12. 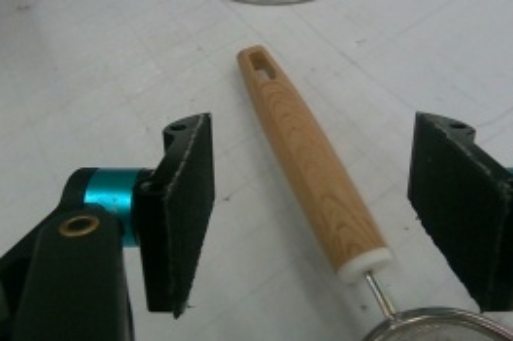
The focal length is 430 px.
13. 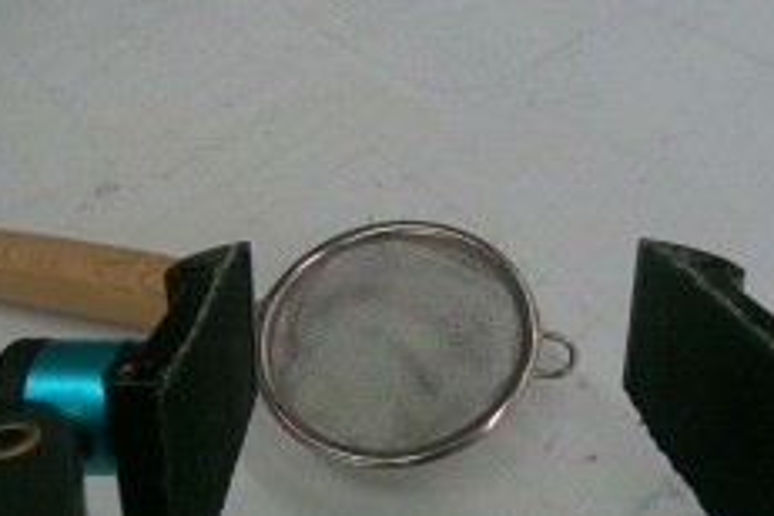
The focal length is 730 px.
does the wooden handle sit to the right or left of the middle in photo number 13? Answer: Left
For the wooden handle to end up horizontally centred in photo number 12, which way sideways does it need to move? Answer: Left
